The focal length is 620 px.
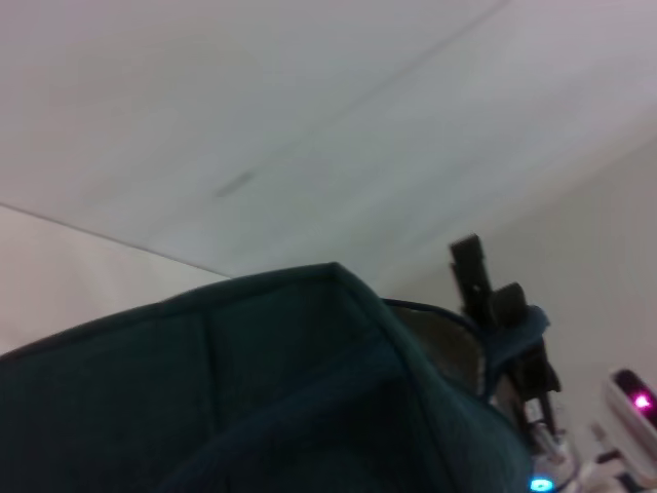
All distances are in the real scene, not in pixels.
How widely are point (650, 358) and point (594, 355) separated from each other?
12.1 cm

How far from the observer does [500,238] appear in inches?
60.60

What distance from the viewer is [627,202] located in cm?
149.5

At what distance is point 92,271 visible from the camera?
56.7cm

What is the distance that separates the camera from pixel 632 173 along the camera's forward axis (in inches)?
58.93

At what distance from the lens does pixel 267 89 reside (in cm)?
51.3

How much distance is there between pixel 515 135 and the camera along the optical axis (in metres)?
0.919

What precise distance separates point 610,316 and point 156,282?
1.184m

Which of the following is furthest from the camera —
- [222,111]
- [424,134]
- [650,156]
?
[650,156]

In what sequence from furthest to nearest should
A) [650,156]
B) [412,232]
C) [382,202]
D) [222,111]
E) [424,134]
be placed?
[650,156] > [412,232] > [382,202] > [424,134] > [222,111]

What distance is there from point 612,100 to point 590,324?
658 millimetres

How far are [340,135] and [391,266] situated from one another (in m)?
0.668

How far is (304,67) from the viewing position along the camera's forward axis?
20.05 inches

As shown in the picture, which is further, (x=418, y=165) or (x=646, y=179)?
(x=646, y=179)

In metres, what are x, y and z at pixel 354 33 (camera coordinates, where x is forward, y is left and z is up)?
(0.502, -0.026, 0.173)

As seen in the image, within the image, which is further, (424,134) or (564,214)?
(564,214)

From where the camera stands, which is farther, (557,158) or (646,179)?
(646,179)

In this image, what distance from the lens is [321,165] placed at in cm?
69.1

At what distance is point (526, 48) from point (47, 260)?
52.4 cm

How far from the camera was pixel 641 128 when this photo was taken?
130.6 centimetres

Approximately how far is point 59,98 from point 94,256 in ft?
0.677

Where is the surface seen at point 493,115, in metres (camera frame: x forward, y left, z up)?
(0.805, -0.219, 0.172)

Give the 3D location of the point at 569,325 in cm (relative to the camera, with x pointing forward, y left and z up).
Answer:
(149.6, -58.6, -18.0)
